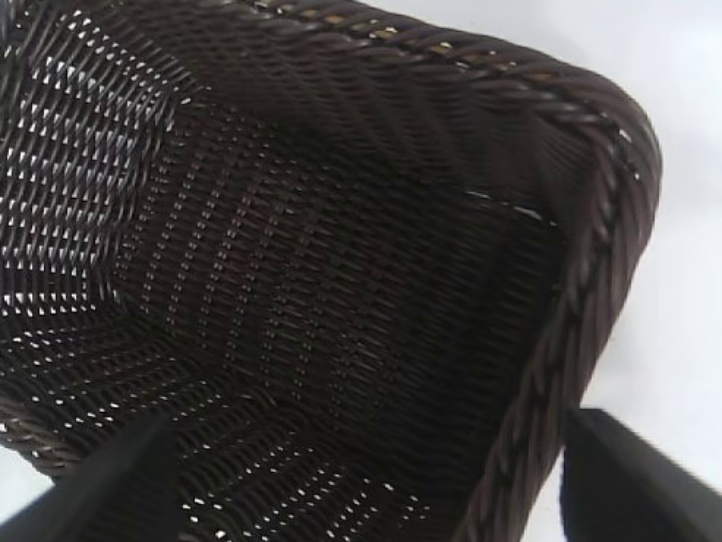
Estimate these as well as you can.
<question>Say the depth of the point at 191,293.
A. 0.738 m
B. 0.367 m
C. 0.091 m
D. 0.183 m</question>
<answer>B. 0.367 m</answer>
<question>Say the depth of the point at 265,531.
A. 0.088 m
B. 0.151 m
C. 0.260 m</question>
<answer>C. 0.260 m</answer>
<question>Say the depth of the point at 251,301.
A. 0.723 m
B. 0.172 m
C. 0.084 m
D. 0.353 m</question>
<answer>D. 0.353 m</answer>
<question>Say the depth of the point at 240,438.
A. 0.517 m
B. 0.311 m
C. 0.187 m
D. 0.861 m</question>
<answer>B. 0.311 m</answer>
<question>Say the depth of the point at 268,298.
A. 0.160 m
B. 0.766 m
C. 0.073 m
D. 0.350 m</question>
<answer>D. 0.350 m</answer>
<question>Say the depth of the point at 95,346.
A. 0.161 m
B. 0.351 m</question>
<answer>B. 0.351 m</answer>
